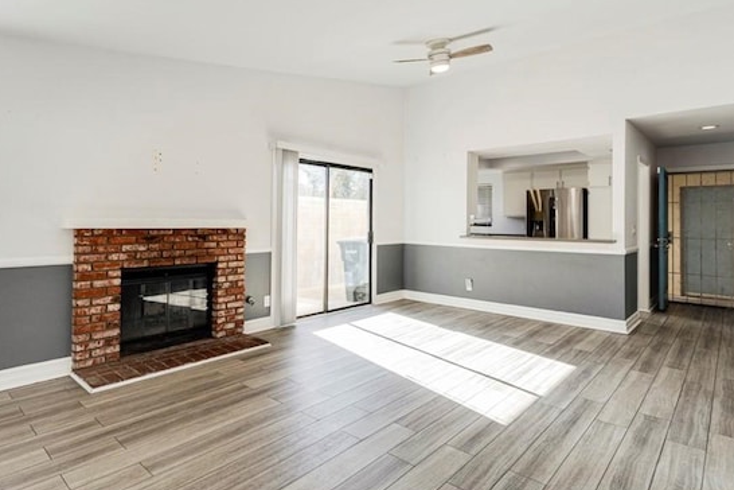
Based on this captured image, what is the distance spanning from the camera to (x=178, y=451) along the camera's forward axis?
227 centimetres

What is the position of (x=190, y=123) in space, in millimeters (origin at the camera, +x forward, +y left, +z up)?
(4026, 1755, 1207)

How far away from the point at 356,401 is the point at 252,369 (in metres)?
1.06

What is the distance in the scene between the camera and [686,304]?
6.50 meters

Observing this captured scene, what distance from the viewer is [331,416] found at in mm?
2699

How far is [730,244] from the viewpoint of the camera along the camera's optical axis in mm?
6335

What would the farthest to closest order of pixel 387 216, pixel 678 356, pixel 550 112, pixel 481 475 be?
pixel 387 216, pixel 550 112, pixel 678 356, pixel 481 475

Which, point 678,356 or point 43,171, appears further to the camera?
point 678,356

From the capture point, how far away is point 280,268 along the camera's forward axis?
15.7ft

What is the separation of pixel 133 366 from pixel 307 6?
3.25m

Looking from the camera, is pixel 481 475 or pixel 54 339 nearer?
pixel 481 475

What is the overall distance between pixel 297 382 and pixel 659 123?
4.94 meters

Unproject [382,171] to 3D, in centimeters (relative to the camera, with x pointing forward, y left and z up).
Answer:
(618, -22, 110)

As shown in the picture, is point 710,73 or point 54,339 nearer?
point 54,339

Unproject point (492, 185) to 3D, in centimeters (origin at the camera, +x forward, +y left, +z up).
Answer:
(789, -237, 114)

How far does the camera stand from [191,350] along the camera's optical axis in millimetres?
3879

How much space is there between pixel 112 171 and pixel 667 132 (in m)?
6.43

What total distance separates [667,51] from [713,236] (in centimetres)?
360

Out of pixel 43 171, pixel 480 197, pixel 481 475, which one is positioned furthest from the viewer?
pixel 480 197

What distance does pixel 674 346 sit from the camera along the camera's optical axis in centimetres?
431

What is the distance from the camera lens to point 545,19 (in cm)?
398

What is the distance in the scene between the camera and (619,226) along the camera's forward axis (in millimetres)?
4763

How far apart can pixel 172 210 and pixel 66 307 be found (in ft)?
3.91
